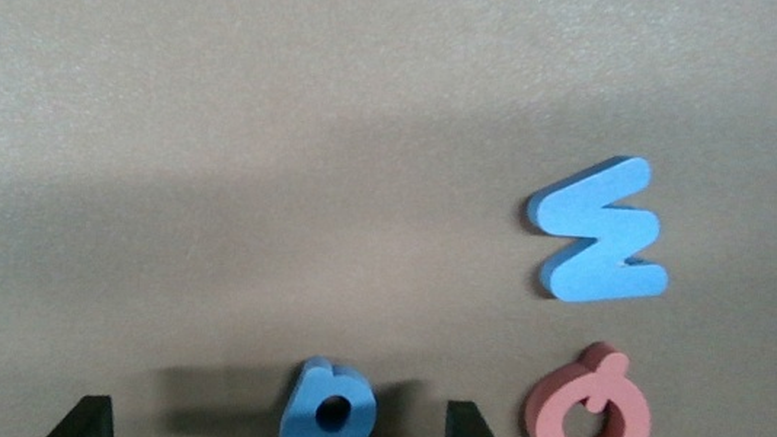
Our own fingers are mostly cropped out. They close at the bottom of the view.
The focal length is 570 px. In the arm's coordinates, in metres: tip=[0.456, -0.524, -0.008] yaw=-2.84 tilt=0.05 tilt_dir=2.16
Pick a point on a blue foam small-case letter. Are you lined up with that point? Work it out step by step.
Blue foam small-case letter: at (329, 415)
Where the gripper would land: (280, 427)
Gap right in the picture ≈ 0.015 m
Gap up in the picture ≈ 0.004 m
Picture right, in the arm's axes = (cos(yaw), sin(yaw)) = (cos(-2.84), sin(-2.84)) = (-0.955, -0.297)
Picture up, in the arm's axes = (-sin(yaw), cos(yaw)) = (0.297, -0.955)
Move = gap right · picture right + gap up · picture up = 0.015 · (-0.955, -0.297) + 0.004 · (0.297, -0.955) = (-0.013, -0.008) m
New position = tip + move = (0.456, -0.524) + (-0.013, -0.008) = (0.443, -0.532) m
Distance to move = √((-0.013)² + (-0.008)²) = 0.015 m
Lined up (within 0.02 m)? 0.015 < 0.02, so yes
